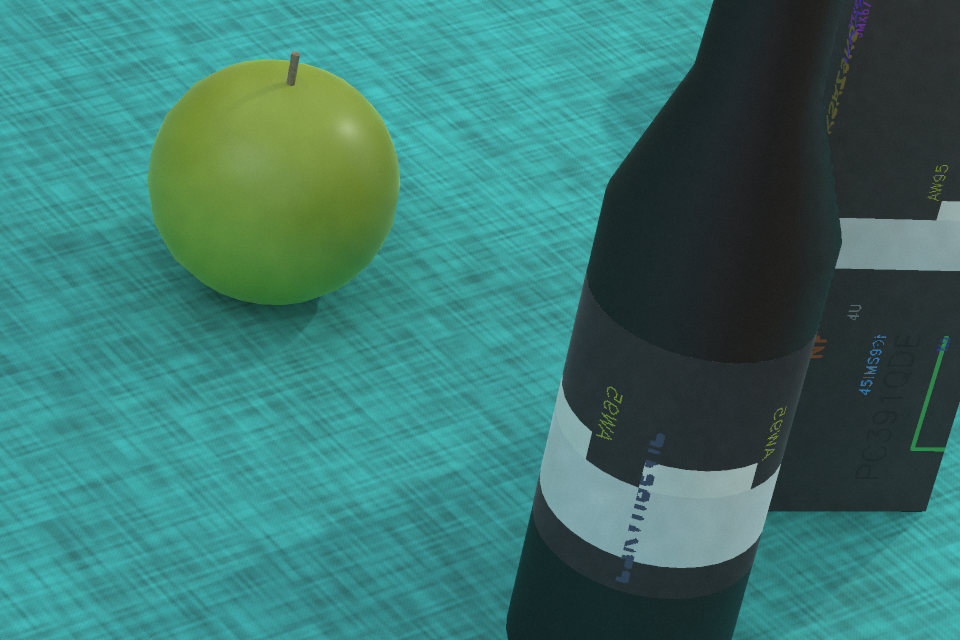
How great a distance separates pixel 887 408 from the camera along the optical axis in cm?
100.4

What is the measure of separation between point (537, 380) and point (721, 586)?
5.93 inches

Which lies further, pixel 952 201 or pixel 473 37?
pixel 473 37

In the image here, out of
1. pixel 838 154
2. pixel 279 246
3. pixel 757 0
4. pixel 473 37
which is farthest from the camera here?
pixel 473 37

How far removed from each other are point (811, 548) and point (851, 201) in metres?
0.109

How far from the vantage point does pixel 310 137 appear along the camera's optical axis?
1.020 meters

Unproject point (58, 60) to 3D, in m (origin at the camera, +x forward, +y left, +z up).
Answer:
(1.152, 0.137, 0.084)

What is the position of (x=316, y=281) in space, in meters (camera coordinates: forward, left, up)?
(1.034, 0.048, 0.011)

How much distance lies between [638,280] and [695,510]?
0.219ft

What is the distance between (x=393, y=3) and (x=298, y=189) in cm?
21.8

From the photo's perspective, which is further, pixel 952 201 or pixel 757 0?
pixel 952 201

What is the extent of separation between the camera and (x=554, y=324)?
1.077m

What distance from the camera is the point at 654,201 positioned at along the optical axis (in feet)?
2.819

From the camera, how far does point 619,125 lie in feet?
3.873

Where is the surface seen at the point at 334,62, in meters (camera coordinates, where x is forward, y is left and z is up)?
(1.182, 0.048, 0.086)

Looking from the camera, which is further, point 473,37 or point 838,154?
point 473,37

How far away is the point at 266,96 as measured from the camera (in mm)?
1026

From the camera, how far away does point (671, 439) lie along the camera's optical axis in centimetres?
88.2

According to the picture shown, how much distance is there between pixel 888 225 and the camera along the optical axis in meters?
0.965

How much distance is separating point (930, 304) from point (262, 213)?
0.627 feet

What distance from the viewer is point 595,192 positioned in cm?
114.3

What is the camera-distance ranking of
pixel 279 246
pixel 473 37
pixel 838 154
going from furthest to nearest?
pixel 473 37, pixel 279 246, pixel 838 154

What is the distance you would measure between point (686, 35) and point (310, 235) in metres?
0.260
